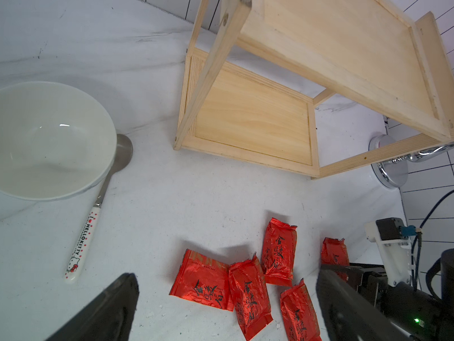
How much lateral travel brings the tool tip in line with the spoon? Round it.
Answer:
16 centimeters to the left
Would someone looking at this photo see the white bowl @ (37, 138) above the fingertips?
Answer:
Yes
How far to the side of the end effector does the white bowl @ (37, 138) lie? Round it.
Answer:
22 centimeters to the left
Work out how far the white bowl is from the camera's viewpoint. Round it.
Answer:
Around 23 centimeters
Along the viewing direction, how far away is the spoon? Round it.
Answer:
Around 23 centimeters
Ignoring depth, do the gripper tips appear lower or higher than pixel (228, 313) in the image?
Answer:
Higher
